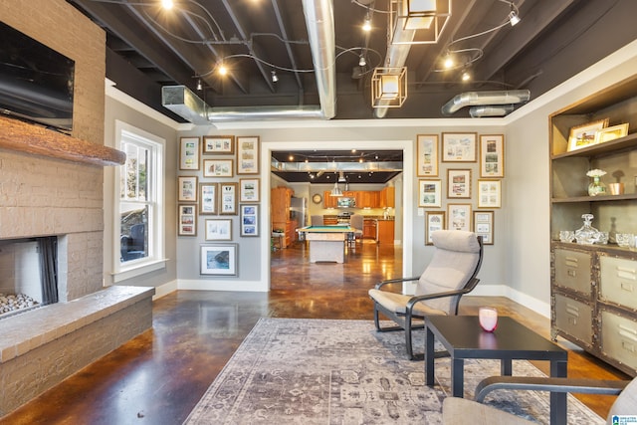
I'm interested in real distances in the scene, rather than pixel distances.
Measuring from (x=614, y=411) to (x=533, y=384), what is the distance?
224 millimetres

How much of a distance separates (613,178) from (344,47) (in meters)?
2.88

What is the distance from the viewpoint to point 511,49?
3.14 m

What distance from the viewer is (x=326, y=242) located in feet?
23.7

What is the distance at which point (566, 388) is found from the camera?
1135 mm

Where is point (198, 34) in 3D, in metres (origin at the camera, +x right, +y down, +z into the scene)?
(-1.19, -1.77, 2.96)

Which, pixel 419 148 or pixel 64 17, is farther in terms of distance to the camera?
pixel 419 148

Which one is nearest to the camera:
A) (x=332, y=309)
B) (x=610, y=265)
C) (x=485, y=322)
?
(x=485, y=322)

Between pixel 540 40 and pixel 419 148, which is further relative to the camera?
pixel 419 148

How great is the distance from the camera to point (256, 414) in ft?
5.76

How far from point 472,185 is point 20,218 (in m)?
4.90

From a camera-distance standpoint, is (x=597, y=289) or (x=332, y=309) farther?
(x=332, y=309)

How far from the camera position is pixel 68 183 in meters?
2.45

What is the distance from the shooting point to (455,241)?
2906 mm

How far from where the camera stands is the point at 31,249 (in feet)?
7.96

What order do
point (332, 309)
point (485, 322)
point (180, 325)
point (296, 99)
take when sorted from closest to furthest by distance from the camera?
point (485, 322)
point (180, 325)
point (332, 309)
point (296, 99)

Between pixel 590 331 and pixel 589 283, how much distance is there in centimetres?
38

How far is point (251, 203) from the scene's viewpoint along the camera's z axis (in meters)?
4.54

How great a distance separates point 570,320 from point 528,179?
6.42 ft

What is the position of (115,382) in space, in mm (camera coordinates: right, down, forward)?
(-1419, 1192, 2090)

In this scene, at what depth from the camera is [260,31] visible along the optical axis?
10.2 feet

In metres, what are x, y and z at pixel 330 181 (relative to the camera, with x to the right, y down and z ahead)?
(0.51, -1.27, 12.28)

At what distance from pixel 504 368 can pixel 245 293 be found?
3400 mm
